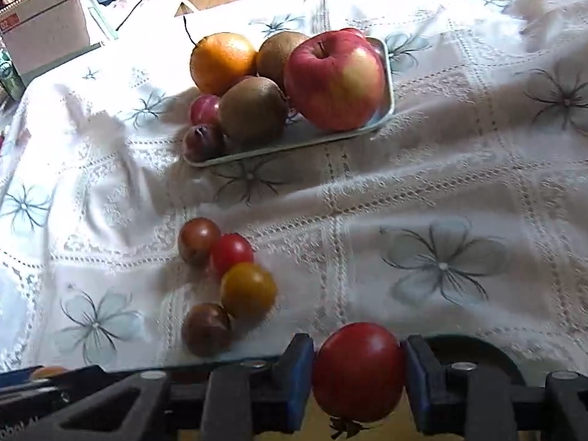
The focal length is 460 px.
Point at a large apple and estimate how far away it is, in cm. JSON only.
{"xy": [334, 73], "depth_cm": 31.2}
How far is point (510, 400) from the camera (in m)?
0.079
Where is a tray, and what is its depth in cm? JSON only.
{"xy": [299, 134], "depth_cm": 37.4}
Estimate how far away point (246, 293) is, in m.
0.289
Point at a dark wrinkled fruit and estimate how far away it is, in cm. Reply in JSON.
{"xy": [206, 330], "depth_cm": 28.0}
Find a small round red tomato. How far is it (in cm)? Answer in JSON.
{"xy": [358, 369], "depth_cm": 12.3}
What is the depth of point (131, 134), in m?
0.409
